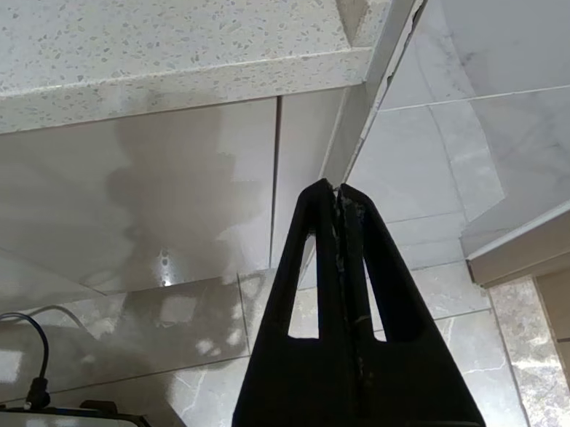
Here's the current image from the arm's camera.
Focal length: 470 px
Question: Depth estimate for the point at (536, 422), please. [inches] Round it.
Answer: Around 39 in.

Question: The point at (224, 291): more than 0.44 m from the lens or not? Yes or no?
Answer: Yes.

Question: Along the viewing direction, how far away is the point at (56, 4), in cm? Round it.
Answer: Around 28 cm.

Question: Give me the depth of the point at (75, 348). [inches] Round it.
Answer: Around 39 in.

